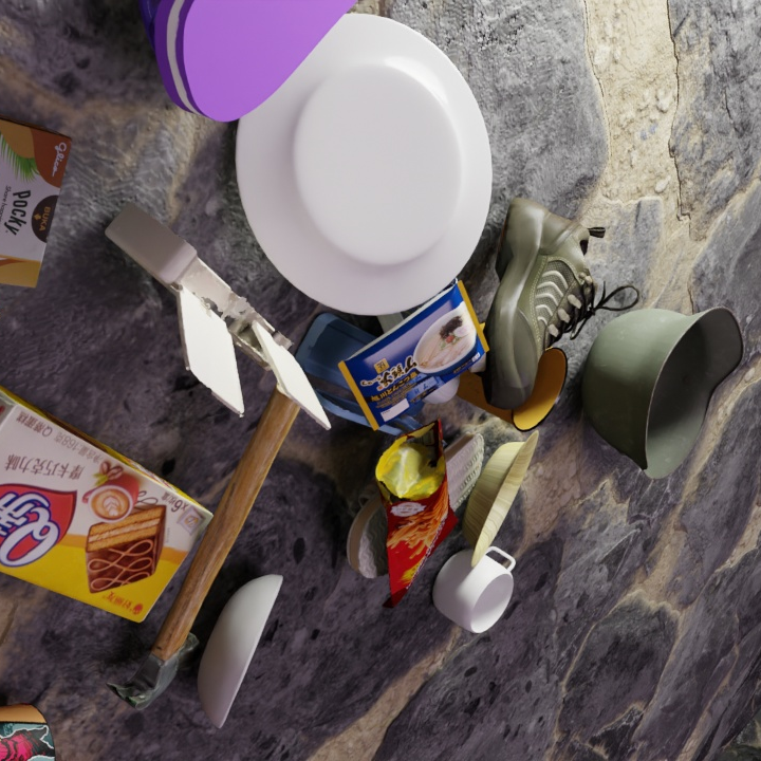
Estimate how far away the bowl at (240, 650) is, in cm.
91.9
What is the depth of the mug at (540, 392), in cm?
107.7
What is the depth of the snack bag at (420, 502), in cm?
99.7
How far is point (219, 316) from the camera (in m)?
0.665
